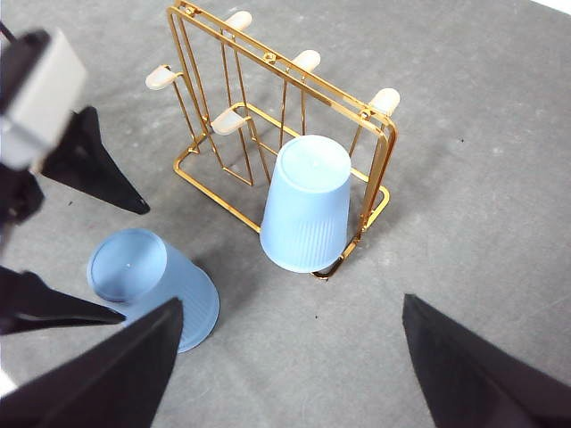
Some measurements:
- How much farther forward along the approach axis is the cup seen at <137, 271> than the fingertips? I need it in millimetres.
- 129 millimetres
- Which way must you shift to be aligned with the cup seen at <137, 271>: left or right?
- Left
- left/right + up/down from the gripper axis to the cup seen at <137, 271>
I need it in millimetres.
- Left 102 millimetres, down 60 millimetres
